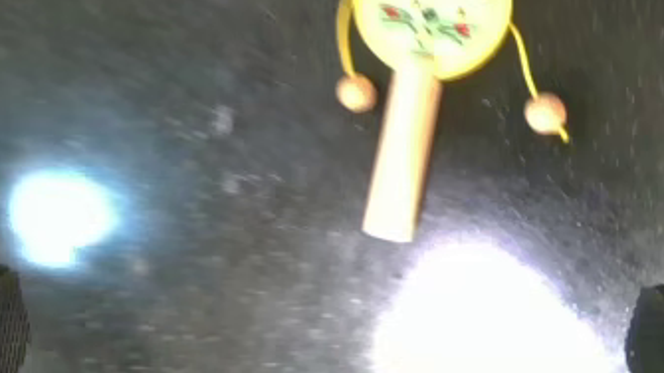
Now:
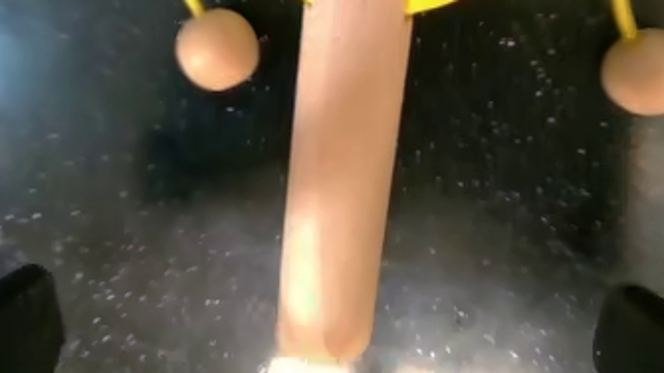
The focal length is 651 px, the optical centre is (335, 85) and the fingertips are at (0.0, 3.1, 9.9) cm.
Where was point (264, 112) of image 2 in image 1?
[373, 129]
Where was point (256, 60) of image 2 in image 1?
[373, 100]
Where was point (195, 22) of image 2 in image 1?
[348, 79]
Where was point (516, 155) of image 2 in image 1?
[490, 158]
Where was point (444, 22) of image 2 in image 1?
[457, 92]
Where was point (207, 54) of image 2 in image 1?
[352, 91]
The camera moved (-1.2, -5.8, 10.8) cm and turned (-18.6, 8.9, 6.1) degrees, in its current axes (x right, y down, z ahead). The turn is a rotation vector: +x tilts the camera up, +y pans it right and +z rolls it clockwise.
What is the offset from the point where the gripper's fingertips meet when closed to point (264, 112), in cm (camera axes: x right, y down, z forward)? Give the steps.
Same point in image 1: (373, 129)
Lens distortion: small
With the camera's turn undone = (373, 129) rotated by (18.6, -8.9, -6.1) degrees = (263, -85)
Shift in y = -85 - 112 = -197 px
Pixels from centre = -85 - 85 = -170 px
Depth = (focal length · move down - pixels from centre · move ahead) / shift = (651 · (-5.8) - (-170) · 10.8) / (-197) = (-3775.8 - (-1836)) / (-197) = -1939.8 / (-197) = 9.8 cm
Right of the camera = (x - centre x) · depth / focal length = (264 - 335) · 9.8 / 651 = -1.1 cm
Down from the camera = (y - centre y) · depth / focal length = (112 - 85) · 9.8 / 651 = 0.4 cm
Offset = (right, down, depth) - fingertips = (-1.1, 0.4, 9.8) - (0.0, 3.1, 9.9) = (-1.1, -2.7, -0.1) cm
If I closed now, would that point be between the fingertips? no
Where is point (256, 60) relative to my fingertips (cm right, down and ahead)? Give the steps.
Same point in image 1: (373, 100)
Lens distortion: small
With the camera's turn undone = (373, 100) rotated by (18.6, -8.9, -6.1) degrees = (260, -117)
Shift in y = -117 - 60 = -177 px
Pixels from centre = -117 - 85 = -202 px
Depth = (focal length · move down - pixels from centre · move ahead) / shift = (651 · (-5.8) - (-202) · 10.8) / (-177) = (-3775.8 - (-2181.6)) / (-177) = -1594.2 / (-177) = 9.0 cm
Right of the camera = (x - centre x) · depth / focal length = (256 - 335) · 9.0 / 651 = -1.1 cm
Down from the camera = (y - centre y) · depth / focal length = (60 - 85) · 9.0 / 651 = -0.3 cm
Offset = (right, down, depth) - fingertips = (-1.1, -0.3, 9.0) - (0.0, 3.1, 9.9) = (-1.1, -3.4, -0.9) cm
If I closed now, would that point be between the fingertips? no
